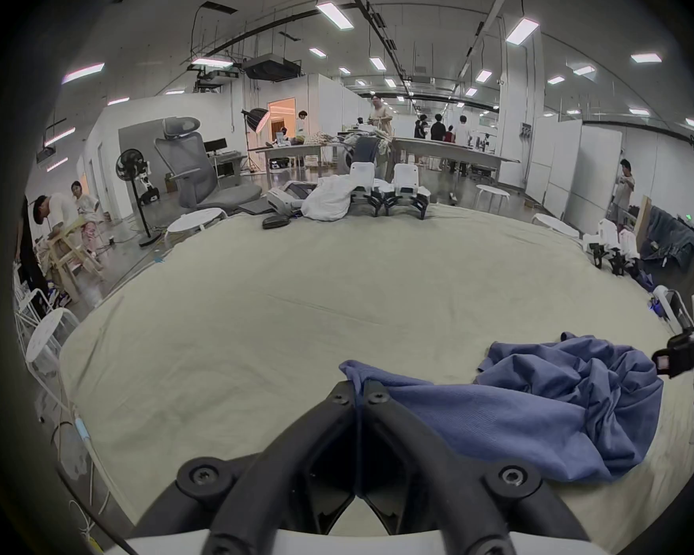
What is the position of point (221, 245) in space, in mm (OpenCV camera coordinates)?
(-362, -92, 578)

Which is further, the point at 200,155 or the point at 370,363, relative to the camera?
the point at 200,155

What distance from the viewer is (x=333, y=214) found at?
0.691 m

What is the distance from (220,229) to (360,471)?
813 millimetres

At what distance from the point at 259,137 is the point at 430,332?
24.916 ft

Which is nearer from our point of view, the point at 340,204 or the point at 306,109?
the point at 340,204

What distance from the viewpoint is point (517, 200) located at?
3456mm

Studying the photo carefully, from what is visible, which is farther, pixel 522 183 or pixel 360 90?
pixel 360 90

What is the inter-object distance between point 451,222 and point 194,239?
87.6 centimetres

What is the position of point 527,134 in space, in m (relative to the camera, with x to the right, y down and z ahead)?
(4.265, -3.523, 3.443)

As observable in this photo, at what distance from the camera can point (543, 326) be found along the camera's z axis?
286 mm

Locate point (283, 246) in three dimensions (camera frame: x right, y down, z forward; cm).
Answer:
(-16.1, -7.8, 54.7)

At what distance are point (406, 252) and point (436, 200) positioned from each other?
294.6 centimetres

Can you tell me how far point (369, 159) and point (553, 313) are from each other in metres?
2.034

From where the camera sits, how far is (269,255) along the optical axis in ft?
1.677

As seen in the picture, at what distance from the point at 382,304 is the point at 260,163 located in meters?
6.767

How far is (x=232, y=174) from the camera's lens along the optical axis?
5.890 metres

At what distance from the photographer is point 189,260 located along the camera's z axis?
513 millimetres

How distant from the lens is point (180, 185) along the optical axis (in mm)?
1126

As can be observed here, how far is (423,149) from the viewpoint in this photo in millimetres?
1839

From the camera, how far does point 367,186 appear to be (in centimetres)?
73.6

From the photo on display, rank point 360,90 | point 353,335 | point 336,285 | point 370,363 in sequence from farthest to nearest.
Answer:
1. point 360,90
2. point 336,285
3. point 353,335
4. point 370,363

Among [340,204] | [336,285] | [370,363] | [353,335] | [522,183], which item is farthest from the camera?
[522,183]
